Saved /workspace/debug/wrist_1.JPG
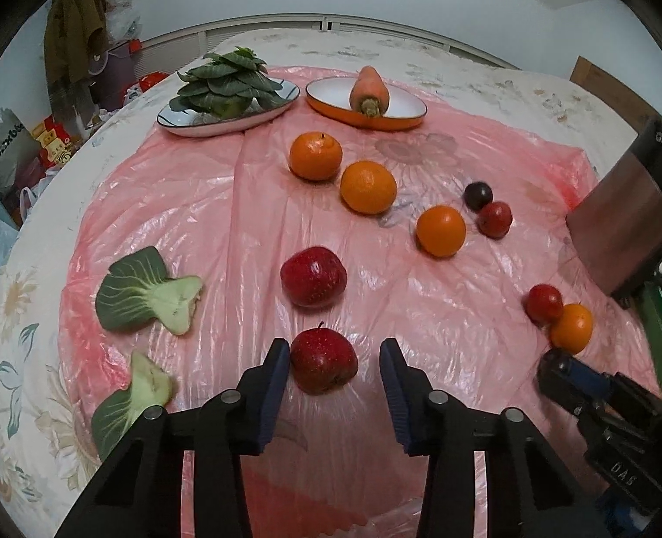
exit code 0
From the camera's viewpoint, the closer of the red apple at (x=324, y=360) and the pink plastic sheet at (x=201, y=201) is the red apple.
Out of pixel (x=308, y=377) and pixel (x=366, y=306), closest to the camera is pixel (x=308, y=377).
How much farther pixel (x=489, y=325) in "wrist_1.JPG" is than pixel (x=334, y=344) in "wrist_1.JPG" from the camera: 1.3 inches.
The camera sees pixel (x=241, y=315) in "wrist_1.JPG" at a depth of 5.5 inches.
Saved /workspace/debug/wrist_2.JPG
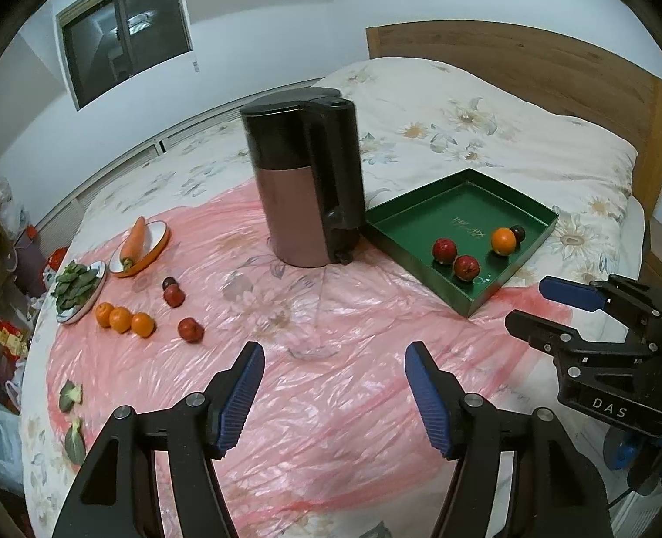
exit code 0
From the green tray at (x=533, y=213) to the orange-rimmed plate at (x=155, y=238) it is 30.5 inches.
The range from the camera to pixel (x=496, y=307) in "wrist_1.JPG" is 6.4 inches.
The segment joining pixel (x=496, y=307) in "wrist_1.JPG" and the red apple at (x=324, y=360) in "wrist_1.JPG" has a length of 5.1 inches.
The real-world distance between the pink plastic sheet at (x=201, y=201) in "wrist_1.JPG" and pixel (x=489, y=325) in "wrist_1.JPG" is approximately 8.8 inches.
